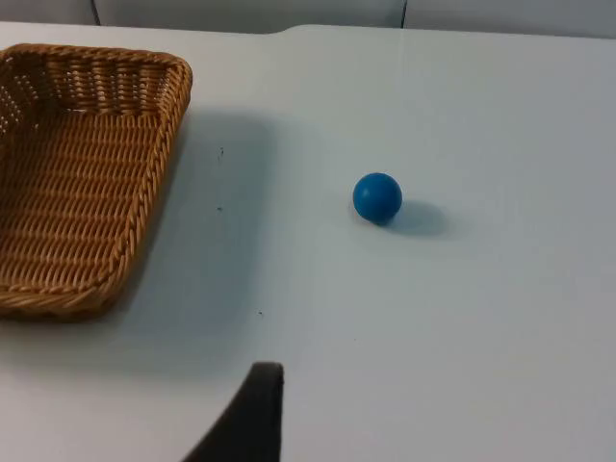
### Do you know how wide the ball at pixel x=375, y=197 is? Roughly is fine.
About 43 millimetres.

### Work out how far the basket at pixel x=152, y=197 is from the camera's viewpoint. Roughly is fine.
About 444 millimetres.

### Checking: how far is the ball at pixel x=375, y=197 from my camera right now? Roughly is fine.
About 482 millimetres.

